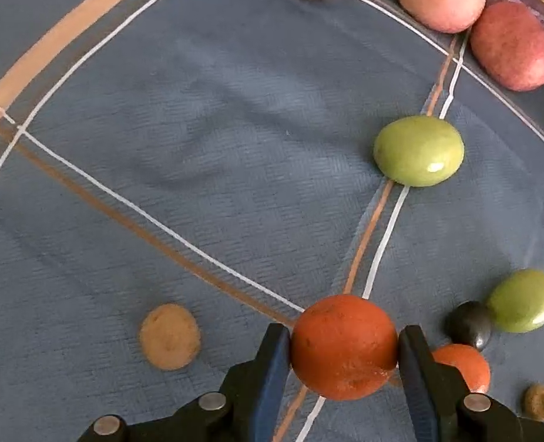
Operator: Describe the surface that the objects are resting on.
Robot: The objects rest on a dark blue-grey cloth with white and brown lines crossing it.
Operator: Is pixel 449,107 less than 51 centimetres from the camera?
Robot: yep
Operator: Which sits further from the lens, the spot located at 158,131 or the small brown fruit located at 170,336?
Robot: the spot located at 158,131
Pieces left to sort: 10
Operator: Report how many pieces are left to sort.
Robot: There are 10 pieces left to sort.
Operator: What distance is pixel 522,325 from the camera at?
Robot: approximately 16 centimetres
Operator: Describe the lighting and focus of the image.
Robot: The scene is evenly lit and mostly clear, with slight softness in the details.
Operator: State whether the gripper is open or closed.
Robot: The gripper is partly open, with its fingers on either side of a round orange-red object.
